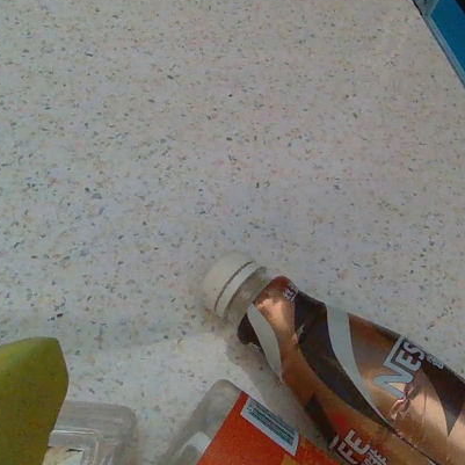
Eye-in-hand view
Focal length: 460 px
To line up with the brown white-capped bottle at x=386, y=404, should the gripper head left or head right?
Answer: right
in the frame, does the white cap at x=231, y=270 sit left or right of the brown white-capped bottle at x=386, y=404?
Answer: left
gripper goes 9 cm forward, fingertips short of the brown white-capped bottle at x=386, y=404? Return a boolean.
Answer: False
